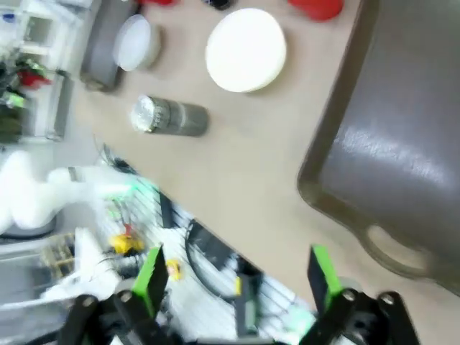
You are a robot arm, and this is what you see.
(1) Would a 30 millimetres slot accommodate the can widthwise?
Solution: No.
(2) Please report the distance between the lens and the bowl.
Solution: 319 millimetres.
